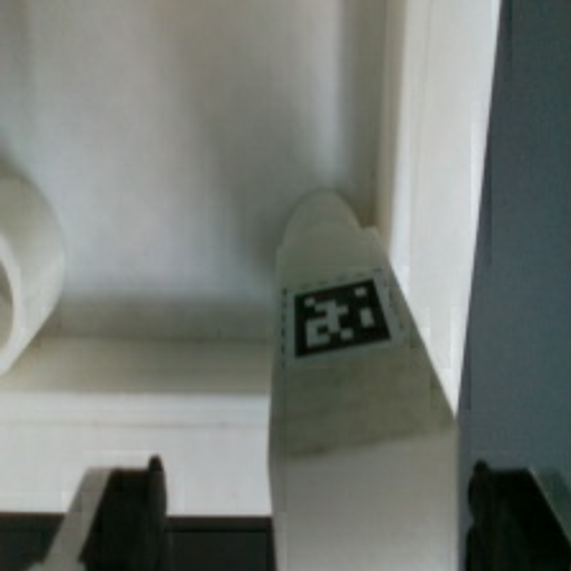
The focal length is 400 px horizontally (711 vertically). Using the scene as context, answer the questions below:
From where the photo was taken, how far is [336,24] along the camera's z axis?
0.140m

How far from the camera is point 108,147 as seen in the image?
0.483ft

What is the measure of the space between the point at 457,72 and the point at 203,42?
8.3 centimetres

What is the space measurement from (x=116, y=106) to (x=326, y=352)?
100mm

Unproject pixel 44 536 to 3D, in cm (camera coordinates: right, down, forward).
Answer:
(-10.6, 6.2, 18.0)

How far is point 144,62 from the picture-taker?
0.142 m

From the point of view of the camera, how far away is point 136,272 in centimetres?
15.6

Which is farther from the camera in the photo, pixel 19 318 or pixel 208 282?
pixel 208 282

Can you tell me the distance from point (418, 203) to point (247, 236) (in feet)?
0.207

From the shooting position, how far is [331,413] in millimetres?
74

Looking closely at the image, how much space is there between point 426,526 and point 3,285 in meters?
0.145

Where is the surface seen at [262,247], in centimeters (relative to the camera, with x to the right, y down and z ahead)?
(-0.9, -0.8, 15.5)

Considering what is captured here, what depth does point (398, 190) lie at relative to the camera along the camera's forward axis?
12.5cm

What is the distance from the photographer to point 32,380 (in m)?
0.143

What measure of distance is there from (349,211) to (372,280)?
1.76 inches

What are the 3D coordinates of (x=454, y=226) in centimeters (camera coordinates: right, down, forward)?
(5.2, -1.0, 12.5)

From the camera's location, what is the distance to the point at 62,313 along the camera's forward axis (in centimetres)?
15.9

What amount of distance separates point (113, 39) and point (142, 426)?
2.98 inches

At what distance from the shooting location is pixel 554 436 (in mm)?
175
